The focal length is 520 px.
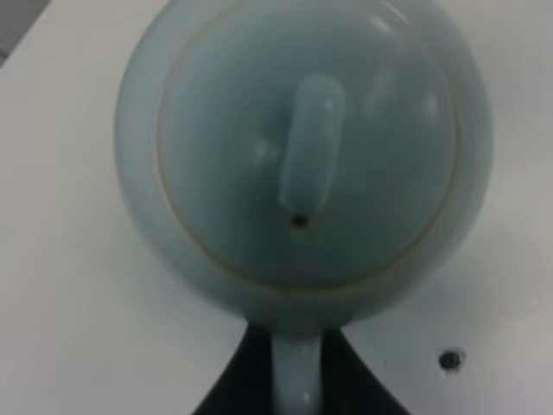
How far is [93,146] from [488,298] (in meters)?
0.202

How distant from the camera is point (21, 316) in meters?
0.279

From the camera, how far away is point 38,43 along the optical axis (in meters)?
0.283

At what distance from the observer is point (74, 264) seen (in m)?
0.273

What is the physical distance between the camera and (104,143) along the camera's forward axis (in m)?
0.271

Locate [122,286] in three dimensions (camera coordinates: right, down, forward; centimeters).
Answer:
(-7.7, 4.1, 26.6)

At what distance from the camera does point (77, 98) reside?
0.276 metres

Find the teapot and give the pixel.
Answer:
[303,147]

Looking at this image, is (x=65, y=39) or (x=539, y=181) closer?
(x=539, y=181)

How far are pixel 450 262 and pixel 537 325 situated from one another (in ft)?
0.138

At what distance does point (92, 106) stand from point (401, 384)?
0.202 metres

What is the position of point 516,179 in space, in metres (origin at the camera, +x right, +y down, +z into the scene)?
(0.101, -0.011, 0.223)

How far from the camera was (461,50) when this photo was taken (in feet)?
0.742

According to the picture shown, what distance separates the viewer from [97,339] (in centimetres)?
26.8

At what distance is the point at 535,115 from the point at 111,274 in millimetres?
210

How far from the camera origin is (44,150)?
0.279 m

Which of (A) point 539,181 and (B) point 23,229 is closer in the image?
(A) point 539,181
